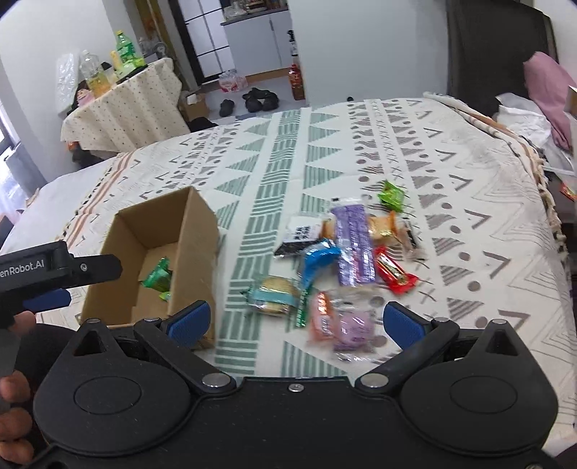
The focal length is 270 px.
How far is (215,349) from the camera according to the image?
11.62 inches

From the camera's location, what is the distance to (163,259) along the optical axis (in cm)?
34.6

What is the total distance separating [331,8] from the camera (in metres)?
1.071

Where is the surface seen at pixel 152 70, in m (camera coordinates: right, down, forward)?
(-0.577, -0.672, 0.821)

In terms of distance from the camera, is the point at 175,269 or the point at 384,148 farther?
the point at 384,148

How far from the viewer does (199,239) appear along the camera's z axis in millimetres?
329

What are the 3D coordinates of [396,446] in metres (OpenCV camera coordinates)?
(0.018, 0.038, 0.035)

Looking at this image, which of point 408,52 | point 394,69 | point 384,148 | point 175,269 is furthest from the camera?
point 394,69

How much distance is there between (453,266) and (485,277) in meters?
0.046

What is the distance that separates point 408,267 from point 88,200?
0.893 m

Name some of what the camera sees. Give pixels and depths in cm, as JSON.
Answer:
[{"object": "round sandwich biscuit", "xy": [276, 296], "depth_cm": 30.1}, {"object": "small green candy", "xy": [391, 195], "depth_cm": 37.1}, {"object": "blue wrapper", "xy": [319, 258], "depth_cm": 29.9}, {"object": "red candy", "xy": [393, 272], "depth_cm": 29.3}, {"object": "long purple bar", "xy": [353, 245], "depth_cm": 30.4}]

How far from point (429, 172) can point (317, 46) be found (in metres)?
1.326

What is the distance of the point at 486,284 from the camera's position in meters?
0.261

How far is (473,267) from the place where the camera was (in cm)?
28.1

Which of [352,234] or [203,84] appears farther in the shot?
[203,84]

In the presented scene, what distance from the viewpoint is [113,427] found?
0.033m

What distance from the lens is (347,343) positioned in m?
0.256

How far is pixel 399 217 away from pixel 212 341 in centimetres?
30.3
